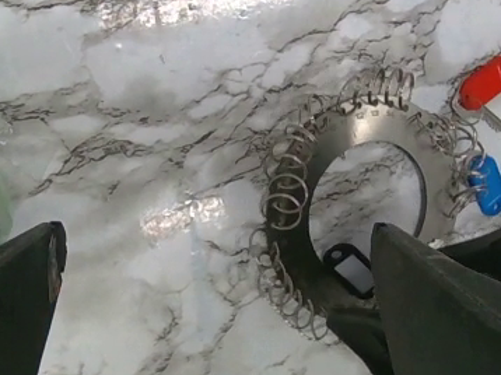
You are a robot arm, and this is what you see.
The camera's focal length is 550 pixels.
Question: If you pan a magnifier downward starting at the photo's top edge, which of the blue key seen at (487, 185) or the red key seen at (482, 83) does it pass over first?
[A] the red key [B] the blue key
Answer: [A]

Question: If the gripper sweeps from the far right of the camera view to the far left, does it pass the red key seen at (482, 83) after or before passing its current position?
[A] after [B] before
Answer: [B]

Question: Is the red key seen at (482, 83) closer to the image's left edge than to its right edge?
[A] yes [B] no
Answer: [B]

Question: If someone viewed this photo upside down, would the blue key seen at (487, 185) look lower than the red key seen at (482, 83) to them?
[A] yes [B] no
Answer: [B]

